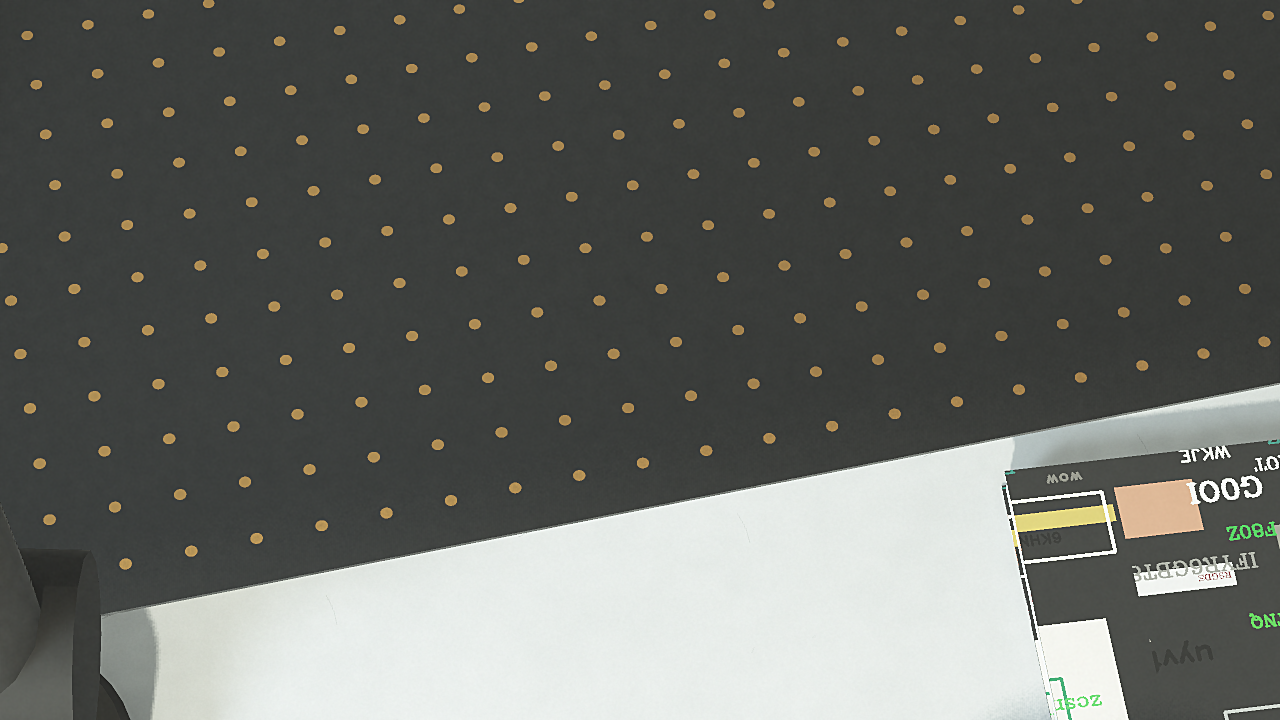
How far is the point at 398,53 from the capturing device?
2784mm

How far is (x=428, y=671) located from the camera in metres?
1.619

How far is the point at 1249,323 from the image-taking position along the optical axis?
267.8 centimetres

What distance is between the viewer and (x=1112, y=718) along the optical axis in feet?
5.242

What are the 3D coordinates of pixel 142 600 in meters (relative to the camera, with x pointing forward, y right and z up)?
(2.554, -0.328, -0.159)

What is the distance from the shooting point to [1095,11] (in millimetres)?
2813

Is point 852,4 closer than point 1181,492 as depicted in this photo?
No

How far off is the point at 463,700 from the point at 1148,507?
0.995ft

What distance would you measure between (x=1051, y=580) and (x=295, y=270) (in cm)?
114.6

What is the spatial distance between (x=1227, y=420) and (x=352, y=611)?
1.280ft

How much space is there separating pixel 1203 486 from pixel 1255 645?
77mm

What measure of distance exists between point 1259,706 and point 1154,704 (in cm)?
4.4

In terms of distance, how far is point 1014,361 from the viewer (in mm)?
2659

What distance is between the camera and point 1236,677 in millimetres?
1608

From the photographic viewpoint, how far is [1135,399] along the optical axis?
2.645 metres

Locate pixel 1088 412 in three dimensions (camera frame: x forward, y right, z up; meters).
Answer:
(2.639, 0.306, -0.036)

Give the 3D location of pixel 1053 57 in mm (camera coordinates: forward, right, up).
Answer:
(2791, 298, 218)

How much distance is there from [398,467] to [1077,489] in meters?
1.018

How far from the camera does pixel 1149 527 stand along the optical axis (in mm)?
1644
